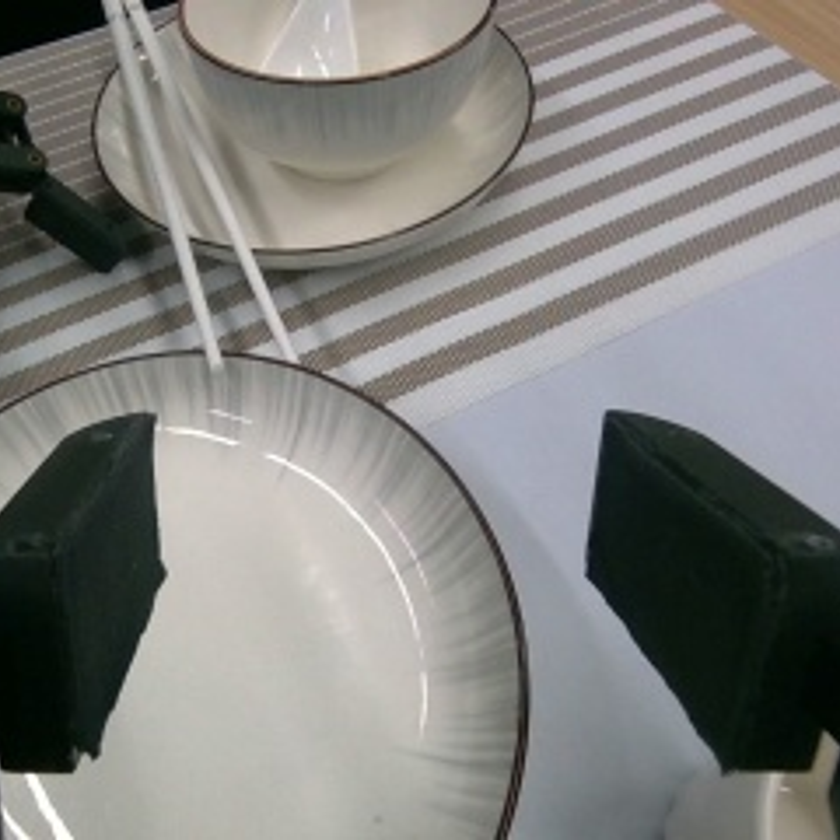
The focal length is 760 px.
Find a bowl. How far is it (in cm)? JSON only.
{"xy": [323, 61], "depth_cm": 31.0}
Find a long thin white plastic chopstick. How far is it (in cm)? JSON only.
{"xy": [162, 180], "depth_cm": 26.9}
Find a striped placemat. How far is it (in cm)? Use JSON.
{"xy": [705, 162], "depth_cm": 31.5}
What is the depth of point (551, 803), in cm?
19.6
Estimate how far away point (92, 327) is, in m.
0.30
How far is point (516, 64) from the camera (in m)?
0.31
